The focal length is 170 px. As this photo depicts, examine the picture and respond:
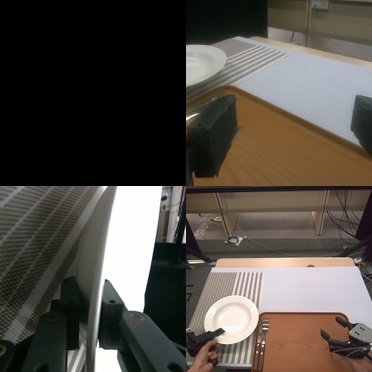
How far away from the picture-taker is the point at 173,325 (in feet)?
5.377

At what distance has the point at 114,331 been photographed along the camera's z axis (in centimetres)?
7.7

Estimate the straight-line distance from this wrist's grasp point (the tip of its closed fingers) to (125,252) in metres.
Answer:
0.114

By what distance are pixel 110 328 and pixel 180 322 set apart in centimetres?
178.0

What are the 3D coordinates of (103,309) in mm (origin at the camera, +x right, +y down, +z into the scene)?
(4, 13, 74)

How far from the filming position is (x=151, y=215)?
0.670ft

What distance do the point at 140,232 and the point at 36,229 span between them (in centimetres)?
14.4

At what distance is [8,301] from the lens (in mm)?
88

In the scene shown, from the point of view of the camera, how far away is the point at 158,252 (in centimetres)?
162.1

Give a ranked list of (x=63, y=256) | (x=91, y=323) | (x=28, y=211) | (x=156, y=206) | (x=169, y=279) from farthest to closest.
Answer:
(x=169, y=279)
(x=156, y=206)
(x=63, y=256)
(x=28, y=211)
(x=91, y=323)

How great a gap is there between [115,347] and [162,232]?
2.175 meters

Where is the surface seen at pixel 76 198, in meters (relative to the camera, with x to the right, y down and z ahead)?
(-0.014, -0.067, 0.140)

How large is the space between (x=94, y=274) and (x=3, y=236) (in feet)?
0.168

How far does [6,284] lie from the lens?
0.086 metres

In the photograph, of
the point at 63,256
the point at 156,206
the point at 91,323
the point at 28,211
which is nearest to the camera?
the point at 91,323

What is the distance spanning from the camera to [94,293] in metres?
0.070

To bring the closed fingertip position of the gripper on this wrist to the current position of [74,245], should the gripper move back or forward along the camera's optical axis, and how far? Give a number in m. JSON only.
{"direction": "forward", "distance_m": 0.035}

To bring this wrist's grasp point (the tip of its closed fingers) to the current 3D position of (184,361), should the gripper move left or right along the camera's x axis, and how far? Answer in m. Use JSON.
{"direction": "right", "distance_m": 0.031}

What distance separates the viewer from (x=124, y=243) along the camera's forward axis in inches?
8.07

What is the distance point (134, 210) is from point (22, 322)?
15.8 cm

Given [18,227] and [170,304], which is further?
[170,304]

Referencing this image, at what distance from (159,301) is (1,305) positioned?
1707mm

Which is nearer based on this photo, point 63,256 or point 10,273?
point 10,273

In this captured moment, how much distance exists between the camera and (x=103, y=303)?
0.075 metres

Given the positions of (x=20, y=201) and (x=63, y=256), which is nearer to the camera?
(x=20, y=201)

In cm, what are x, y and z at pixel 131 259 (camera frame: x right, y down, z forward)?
(4.8, -2.5, 22.2)

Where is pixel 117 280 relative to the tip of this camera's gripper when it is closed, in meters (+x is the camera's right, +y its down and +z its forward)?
(0.034, -0.006, 0.095)
